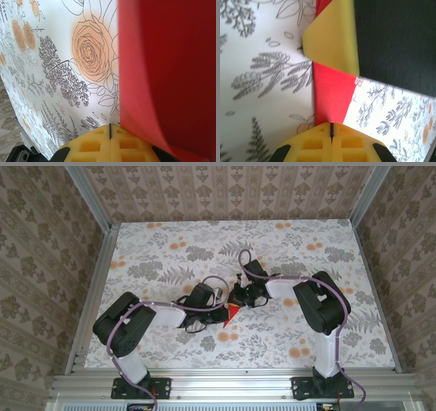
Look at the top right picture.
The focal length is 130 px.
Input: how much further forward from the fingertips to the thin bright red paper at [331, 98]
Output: ~1.3cm
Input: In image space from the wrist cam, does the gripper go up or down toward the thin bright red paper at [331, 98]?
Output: up
